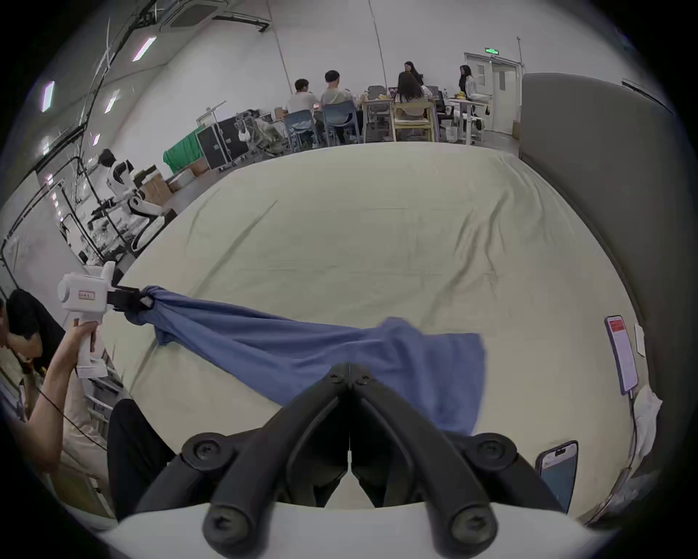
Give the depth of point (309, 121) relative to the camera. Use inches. 102.9 in
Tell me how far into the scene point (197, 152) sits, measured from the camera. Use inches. 217.4 in
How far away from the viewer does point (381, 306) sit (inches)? 12.7 in
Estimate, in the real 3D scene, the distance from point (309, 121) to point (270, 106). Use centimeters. 372.4 cm
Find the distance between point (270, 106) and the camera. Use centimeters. 449.6 cm
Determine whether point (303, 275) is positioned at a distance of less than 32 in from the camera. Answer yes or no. Yes
